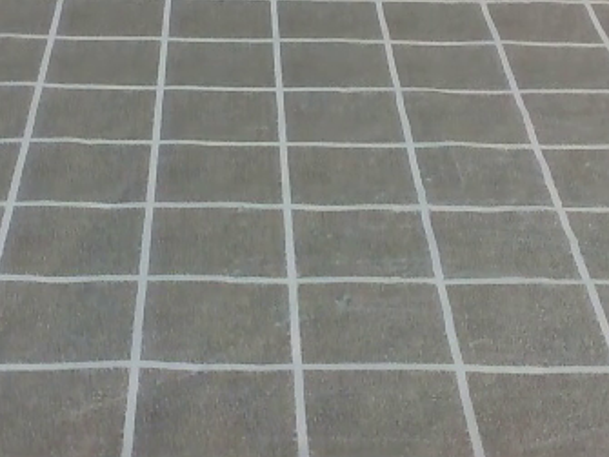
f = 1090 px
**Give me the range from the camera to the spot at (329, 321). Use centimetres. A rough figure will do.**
36cm

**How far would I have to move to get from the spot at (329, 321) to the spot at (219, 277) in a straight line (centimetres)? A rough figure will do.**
4cm

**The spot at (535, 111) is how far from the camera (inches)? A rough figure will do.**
19in

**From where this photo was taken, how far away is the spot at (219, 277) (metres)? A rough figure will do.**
0.38m

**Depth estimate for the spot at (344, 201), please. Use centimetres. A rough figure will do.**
42cm

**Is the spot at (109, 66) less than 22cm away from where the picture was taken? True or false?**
false

